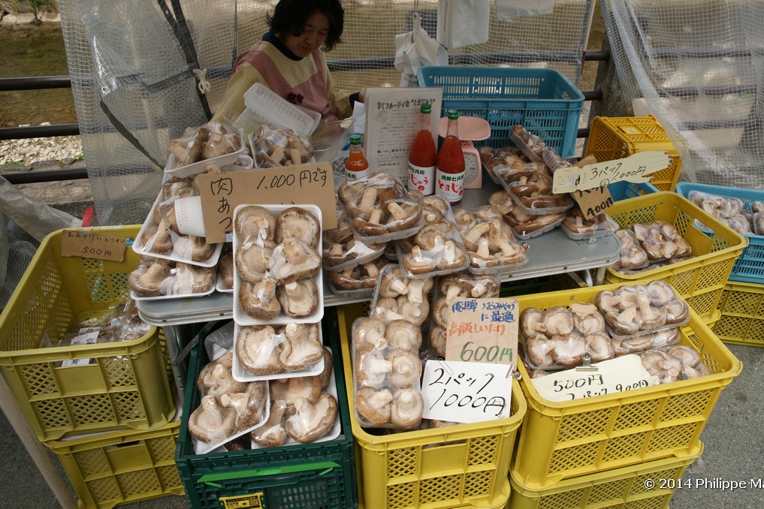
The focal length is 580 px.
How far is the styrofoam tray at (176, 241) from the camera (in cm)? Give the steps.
Opposite edges: (141, 227), (215, 265)
True size ≈ 20.1 cm
Size in pixels = √((215 − 141)² + (265 − 227)²) = 83 px
Distance from the camera = focal length × true size / size in pixels = 580 × 20.1 / 83 = 140.5 cm
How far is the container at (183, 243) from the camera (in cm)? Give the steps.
Opposite edges: (141, 226), (216, 265)
True size ≈ 20.2 cm
Size in pixels = √((216 − 141)² + (265 − 226)²) = 85 px
Distance from the camera = focal length × true size / size in pixels = 580 × 20.2 / 85 = 137.8 cm
